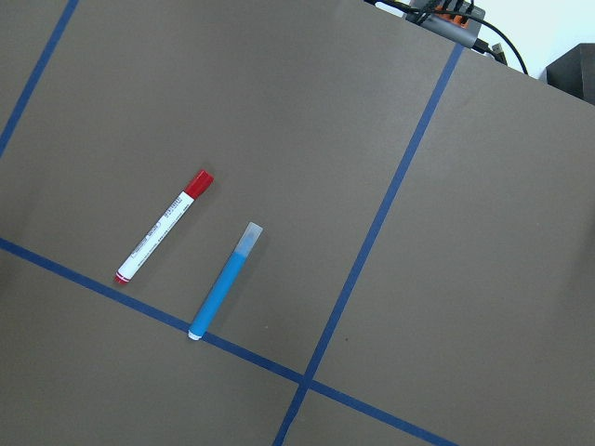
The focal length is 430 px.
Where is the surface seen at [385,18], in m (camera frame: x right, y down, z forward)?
(0.097, -0.224, 0.473)

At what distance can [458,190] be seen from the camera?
1.521ft

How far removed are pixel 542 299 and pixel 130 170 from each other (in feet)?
1.51

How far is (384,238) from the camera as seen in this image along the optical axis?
1.504 feet

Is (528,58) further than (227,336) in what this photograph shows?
Yes

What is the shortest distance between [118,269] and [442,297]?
0.34 m

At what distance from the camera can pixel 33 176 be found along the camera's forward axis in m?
0.45

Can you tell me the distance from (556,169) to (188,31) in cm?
42.9

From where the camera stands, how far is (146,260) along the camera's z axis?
450 mm

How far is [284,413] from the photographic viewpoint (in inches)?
17.50

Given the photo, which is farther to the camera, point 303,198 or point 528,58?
point 528,58

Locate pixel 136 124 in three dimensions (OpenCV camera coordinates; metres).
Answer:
(-0.172, -0.103, 0.458)

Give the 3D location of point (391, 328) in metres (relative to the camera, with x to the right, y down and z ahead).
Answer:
(0.099, 0.113, 0.453)

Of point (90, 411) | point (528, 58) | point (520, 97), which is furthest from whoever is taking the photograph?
point (528, 58)

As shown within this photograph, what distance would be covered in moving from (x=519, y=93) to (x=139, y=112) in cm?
41.3

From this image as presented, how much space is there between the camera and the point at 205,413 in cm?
44.2

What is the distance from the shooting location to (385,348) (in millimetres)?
451

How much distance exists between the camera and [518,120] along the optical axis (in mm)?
470

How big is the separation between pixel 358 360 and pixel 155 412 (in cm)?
21.6

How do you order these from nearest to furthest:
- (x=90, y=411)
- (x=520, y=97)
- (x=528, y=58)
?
(x=90, y=411) → (x=520, y=97) → (x=528, y=58)

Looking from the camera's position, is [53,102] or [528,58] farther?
[528,58]

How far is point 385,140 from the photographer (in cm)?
46.5

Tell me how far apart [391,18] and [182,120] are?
0.838 feet
